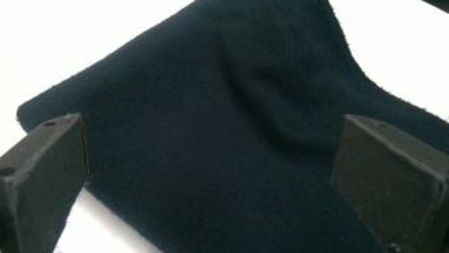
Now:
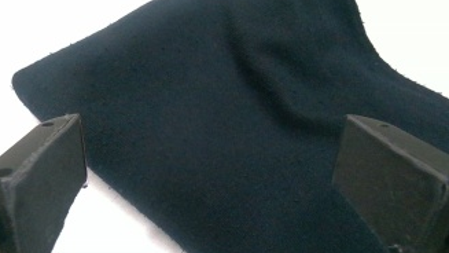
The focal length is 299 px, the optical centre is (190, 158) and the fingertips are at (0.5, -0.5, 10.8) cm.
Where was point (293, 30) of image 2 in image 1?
[282, 55]
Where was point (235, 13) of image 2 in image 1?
[227, 39]
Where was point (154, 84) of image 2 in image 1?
[152, 112]
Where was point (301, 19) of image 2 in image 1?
[289, 45]
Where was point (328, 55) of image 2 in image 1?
[316, 78]
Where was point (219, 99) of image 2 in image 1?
[213, 124]
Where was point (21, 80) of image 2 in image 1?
[25, 112]
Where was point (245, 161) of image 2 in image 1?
[239, 185]
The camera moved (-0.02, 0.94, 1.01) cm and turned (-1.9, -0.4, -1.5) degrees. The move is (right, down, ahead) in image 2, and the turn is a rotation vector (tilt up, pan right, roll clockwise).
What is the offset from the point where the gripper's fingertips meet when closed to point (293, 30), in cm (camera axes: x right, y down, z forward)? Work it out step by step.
Match in image 1: (282, 55)
Lens distortion: small
Corrected for the turn = (282, 55) rotated by (1.9, 0.4, 1.5) degrees = (288, 46)
Disparity in y = 46 - 30 = 16 px
Pixels from centre = 46 - 158 = -112 px
Depth = (focal length · move down - pixels from centre · move ahead) / disparity = (299 · 0.94 - (-112) · 1.01) / 16 = (281.06 - (-113.12)) / 16 = 394.18 / 16 = 24.6 cm
Right of the camera = (x - centre x) · depth / focal length = (293 - 190) · 24.6 / 299 = 8.5 cm
Down from the camera = (y - centre y) · depth / focal length = (30 - 158) · 24.6 / 299 = -10.5 cm
Offset = (right, down, depth) - fingertips = (8.5, -10.5, 24.6) - (0.5, -0.5, 10.8) = (8.0, -10.0, 13.8) cm
Would closing now pinch that exact spot? no
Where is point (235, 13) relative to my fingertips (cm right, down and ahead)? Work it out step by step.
Match in image 1: (227, 39)
Lens distortion: small, but the point shifts too little to triangulate reliably
Depth by eye ≈ 23.4 cm
Right of the camera = (x - centre x) · depth / focal length = (235 - 190) · 23.4 / 299 = 3.5 cm
Down from the camera = (y - centre y) · depth / focal length = (13 - 158) · 23.4 / 299 = -11.3 cm
Offset = (right, down, depth) - fingertips = (3.5, -11.3, 23.4) - (0.5, -0.5, 10.8) = (3.0, -10.8, 12.6) cm
Would closing now pinch that exact spot? no
